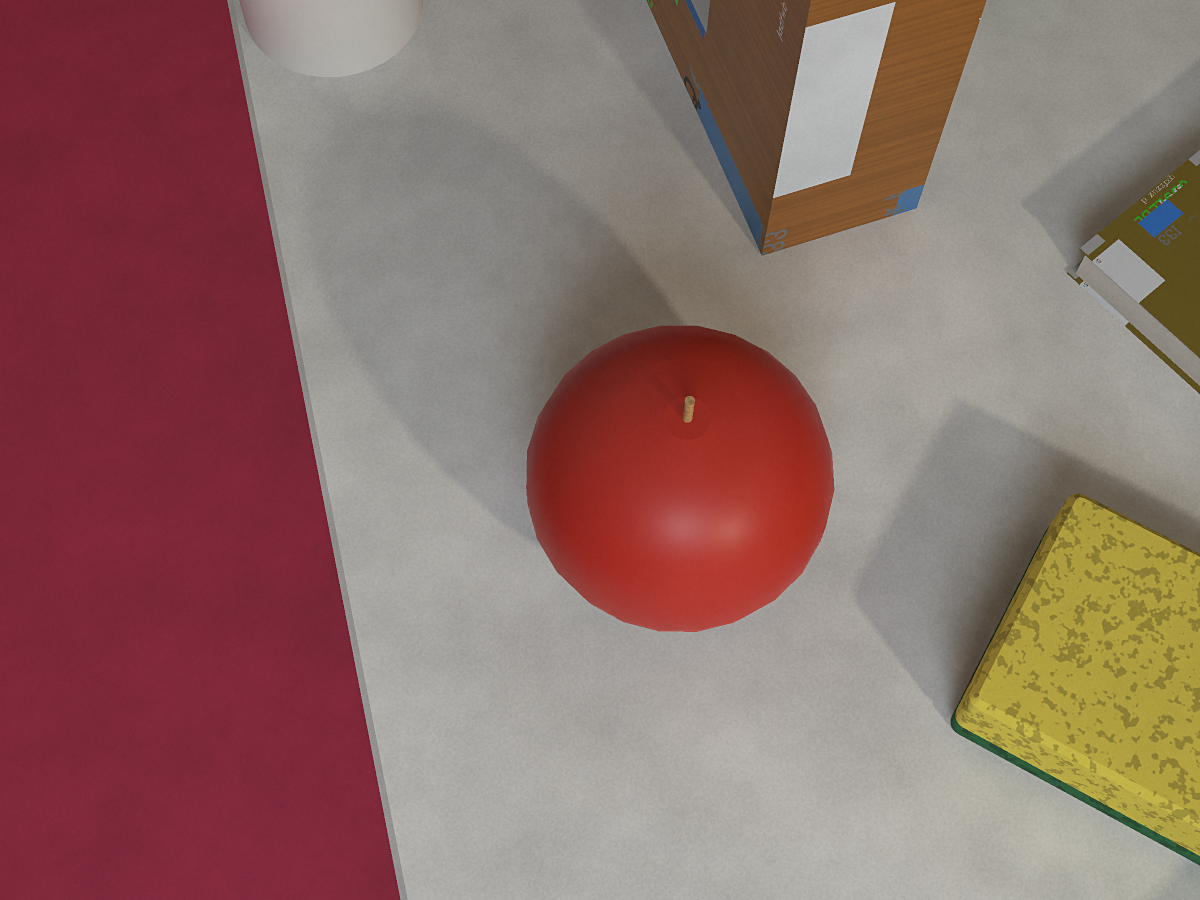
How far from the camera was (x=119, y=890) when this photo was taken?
3.445 ft

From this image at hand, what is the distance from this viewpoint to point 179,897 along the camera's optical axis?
1049 mm

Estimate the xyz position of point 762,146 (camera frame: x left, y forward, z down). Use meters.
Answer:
(-0.047, 0.504, -0.089)

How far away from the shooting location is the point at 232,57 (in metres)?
1.302

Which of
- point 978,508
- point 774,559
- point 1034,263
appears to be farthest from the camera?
point 1034,263

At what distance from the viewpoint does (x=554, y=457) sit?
1.457 feet

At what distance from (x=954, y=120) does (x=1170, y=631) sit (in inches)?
7.46

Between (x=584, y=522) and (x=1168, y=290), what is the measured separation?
0.205 m

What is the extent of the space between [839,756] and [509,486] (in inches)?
4.84

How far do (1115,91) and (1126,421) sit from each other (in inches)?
4.75

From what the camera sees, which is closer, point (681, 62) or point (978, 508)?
point (978, 508)

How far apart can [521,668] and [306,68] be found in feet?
0.705

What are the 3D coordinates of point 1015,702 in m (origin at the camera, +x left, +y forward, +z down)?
(-0.109, 0.454, 0.066)

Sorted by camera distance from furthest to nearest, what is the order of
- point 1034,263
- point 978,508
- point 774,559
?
point 1034,263 > point 978,508 > point 774,559

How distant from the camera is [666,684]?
1.589ft

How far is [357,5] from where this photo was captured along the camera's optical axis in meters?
0.538

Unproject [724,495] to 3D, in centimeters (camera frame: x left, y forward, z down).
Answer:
(-3.1, 43.0, 1.1)

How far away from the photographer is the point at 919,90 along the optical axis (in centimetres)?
48.4

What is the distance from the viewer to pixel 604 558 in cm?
43.9

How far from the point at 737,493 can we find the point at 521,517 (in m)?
0.094

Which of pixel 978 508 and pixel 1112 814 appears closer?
pixel 1112 814

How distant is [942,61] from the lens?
474 millimetres

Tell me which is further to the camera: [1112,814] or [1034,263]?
[1034,263]
